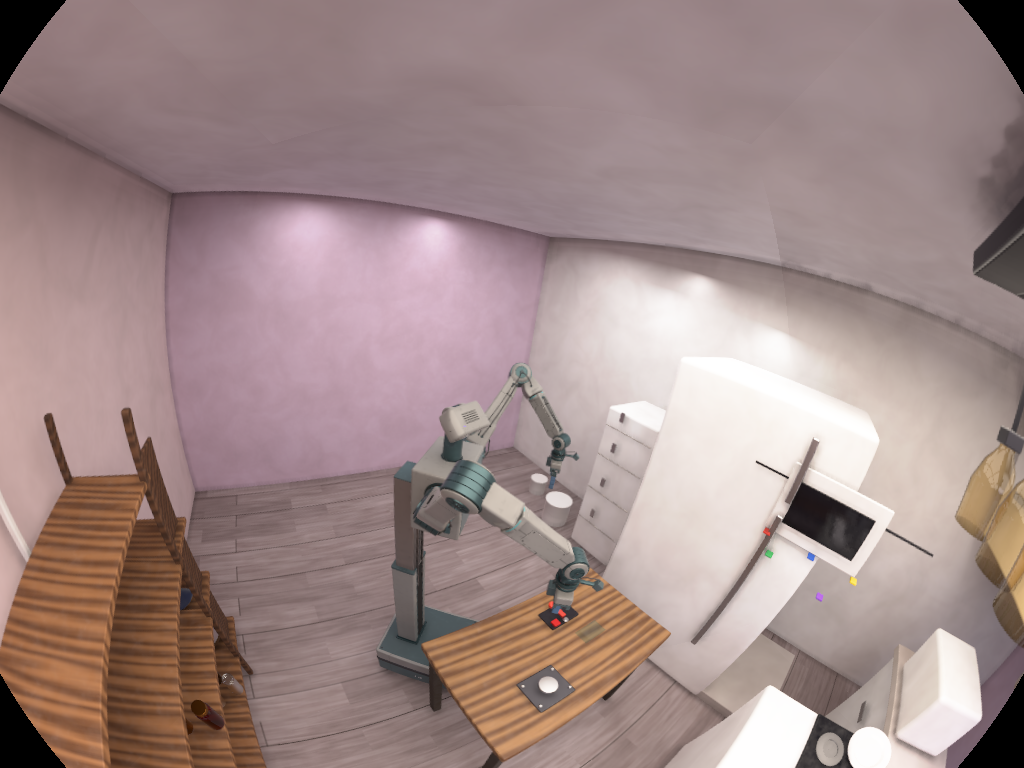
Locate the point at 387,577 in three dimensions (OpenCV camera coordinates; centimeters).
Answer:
(-93.4, 145.1, 227.6)

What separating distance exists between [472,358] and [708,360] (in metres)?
2.59

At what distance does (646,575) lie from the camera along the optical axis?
6.159 ft

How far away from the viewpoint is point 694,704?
1.41 m

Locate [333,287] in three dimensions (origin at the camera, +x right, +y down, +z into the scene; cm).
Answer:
(-155.1, -83.9, 273.8)

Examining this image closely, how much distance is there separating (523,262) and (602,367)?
4.821 ft

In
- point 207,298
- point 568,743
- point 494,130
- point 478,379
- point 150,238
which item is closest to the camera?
point 494,130

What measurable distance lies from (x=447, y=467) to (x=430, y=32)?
1252 mm

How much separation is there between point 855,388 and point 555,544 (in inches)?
93.01

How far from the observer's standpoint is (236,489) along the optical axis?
8.671 ft

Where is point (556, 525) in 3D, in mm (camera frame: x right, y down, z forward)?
(428, 1360, 3207)

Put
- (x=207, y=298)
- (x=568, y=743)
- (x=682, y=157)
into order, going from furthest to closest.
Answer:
(x=207, y=298)
(x=568, y=743)
(x=682, y=157)

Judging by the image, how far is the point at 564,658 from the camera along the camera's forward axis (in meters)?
1.16

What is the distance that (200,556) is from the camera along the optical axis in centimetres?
178.0

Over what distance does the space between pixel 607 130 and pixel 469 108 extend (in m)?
0.43

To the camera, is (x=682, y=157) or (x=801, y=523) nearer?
(x=682, y=157)

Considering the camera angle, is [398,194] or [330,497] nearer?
[398,194]

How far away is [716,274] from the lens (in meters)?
2.40

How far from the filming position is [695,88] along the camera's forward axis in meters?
0.52

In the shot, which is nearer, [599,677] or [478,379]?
[599,677]

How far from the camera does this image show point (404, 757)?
102.4 cm

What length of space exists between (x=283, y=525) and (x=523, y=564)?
2098mm

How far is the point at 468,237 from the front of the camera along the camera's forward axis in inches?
130.85
